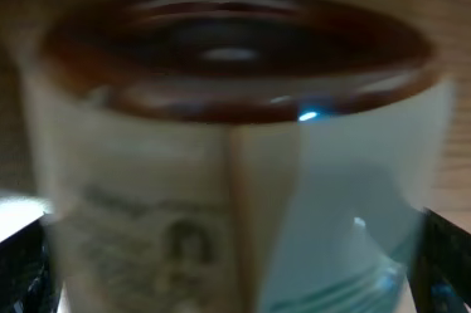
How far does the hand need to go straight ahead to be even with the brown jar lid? 37 mm.
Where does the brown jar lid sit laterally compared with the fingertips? Right 9 mm.
